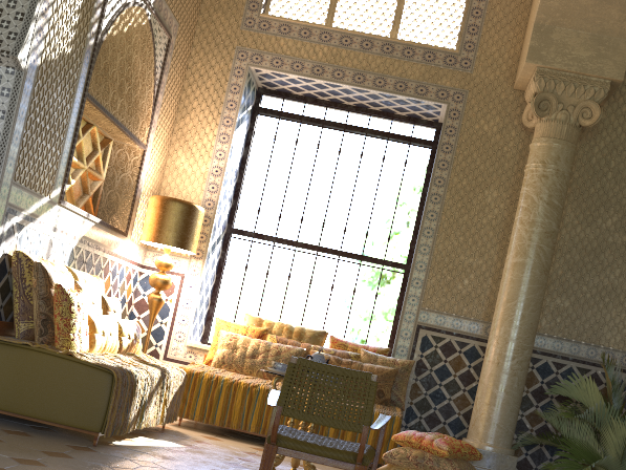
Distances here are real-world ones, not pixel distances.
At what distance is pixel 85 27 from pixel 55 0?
81cm

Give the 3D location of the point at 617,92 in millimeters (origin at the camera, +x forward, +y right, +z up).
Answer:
(12857, 4095, 1892)

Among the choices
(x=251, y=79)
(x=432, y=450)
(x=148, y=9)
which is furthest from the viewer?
(x=251, y=79)

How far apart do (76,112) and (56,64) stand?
30.6 inches

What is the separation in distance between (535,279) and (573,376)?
1.65 meters

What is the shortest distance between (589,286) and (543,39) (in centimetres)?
328

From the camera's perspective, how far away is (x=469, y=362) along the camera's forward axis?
12.5m

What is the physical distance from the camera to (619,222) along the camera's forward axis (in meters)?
12.6

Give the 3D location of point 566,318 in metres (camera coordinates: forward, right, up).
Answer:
(12.47, 3.41, -1.12)

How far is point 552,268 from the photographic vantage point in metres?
12.6

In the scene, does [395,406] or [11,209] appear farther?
[395,406]

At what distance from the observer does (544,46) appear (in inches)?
468

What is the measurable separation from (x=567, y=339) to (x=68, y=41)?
24.2 feet

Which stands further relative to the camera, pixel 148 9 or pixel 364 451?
pixel 148 9

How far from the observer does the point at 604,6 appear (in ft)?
38.3

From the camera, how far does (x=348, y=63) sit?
1321cm

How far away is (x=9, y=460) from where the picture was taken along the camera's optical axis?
21.9 feet

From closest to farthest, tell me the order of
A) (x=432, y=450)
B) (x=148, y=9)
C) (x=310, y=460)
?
1. (x=310, y=460)
2. (x=432, y=450)
3. (x=148, y=9)

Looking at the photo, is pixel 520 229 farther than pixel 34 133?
Yes

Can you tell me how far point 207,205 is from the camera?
42.9 ft

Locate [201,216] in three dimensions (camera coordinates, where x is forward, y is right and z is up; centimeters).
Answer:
(1221, -145, 23)

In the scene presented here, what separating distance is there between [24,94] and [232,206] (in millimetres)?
5861

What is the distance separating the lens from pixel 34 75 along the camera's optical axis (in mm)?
8497
